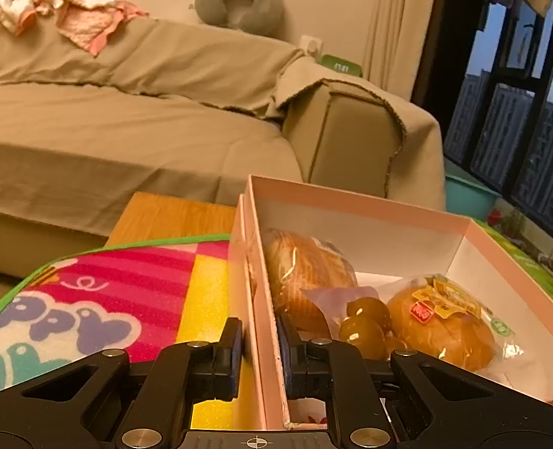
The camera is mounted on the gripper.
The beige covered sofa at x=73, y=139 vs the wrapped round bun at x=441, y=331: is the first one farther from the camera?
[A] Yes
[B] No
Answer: [A] Yes
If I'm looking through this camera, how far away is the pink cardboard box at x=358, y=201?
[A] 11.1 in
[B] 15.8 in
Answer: [A] 11.1 in
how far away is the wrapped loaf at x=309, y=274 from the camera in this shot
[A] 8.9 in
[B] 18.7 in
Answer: [A] 8.9 in
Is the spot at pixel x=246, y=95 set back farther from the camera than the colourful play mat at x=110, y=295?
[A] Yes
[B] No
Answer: [A] Yes
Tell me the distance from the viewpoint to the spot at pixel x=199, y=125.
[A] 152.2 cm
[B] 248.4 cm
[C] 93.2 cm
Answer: [C] 93.2 cm
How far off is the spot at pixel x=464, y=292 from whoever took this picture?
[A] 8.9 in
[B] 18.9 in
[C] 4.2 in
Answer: [A] 8.9 in
